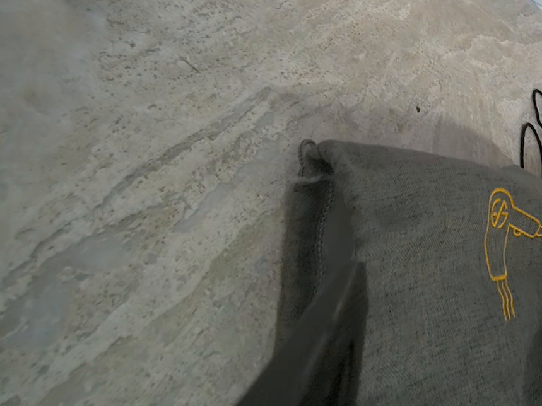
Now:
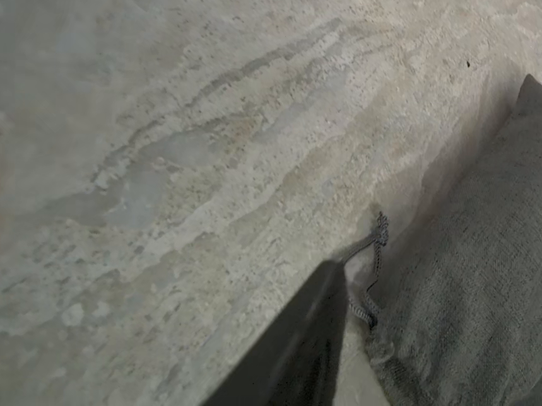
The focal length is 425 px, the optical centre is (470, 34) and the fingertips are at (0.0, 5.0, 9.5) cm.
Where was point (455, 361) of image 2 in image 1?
out of view
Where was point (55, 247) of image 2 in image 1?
out of view
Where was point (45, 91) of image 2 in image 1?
out of view
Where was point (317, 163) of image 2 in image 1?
[248, 242]
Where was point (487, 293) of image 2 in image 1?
[426, 356]
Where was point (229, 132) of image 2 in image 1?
[147, 226]
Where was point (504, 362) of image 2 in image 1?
out of view
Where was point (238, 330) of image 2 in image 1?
out of view
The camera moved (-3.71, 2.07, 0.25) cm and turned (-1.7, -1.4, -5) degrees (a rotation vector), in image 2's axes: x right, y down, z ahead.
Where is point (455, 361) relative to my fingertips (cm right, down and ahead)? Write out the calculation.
In image 1: out of view, so can't triangulate
Depth ~ 20.7 cm
Right of the camera ~ -0.7 cm
Down from the camera ~ 14.9 cm
Offset = (right, down, depth) - fingertips = (-0.7, 14.9, 20.7) - (0.0, 5.0, 9.5) = (-0.7, 9.9, 11.2) cm
Would the fingertips close on that exact spot? no
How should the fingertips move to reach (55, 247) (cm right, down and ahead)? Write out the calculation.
In image 1: out of view, so can't triangulate
Depth ~ 14.2 cm
Right of the camera ~ -13.9 cm
Down from the camera ~ 6.7 cm
Offset = (right, down, depth) - fingertips = (-13.9, 6.7, 14.2) - (0.0, 5.0, 9.5) = (-13.9, 1.7, 4.7) cm
Would the fingertips close on that exact spot? no
